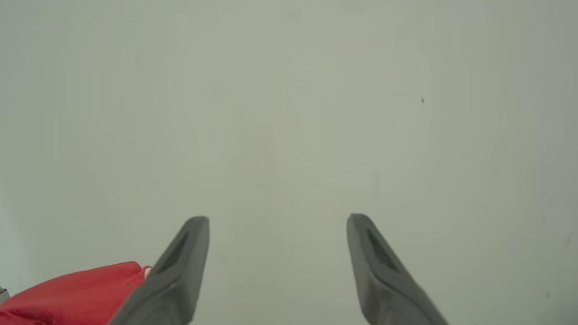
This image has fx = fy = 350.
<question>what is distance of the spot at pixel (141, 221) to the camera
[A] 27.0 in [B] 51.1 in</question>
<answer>[A] 27.0 in</answer>
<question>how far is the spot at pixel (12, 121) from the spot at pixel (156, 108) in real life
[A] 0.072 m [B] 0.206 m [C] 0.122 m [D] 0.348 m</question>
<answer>[D] 0.348 m</answer>
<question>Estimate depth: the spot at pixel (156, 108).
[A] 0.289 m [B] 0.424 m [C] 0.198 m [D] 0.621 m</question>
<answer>[D] 0.621 m</answer>
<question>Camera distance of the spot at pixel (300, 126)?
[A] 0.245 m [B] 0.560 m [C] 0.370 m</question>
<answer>[B] 0.560 m</answer>
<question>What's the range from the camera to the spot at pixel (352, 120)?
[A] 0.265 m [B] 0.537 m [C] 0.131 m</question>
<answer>[B] 0.537 m</answer>
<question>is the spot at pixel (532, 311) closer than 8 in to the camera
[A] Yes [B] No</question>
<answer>[B] No</answer>
